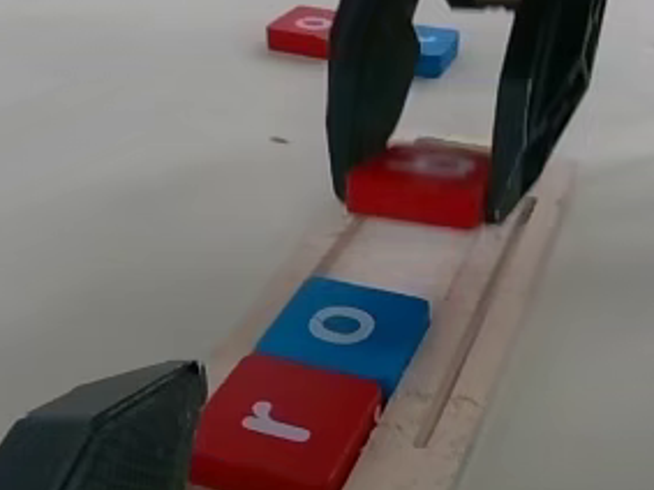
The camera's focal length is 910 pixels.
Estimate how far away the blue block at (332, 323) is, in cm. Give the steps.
Real size ≈ 3.4 cm
Opposite edges: (284, 305), (414, 353)
Size in the image = √((414 - 284)² + (353 - 305)²) = 139 px
Depth = focal length × real size / size in the image = 910 × 3.4 / 139 = 22.3 cm
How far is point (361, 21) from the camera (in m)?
0.221
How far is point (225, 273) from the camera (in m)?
0.255
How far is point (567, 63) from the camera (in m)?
0.206
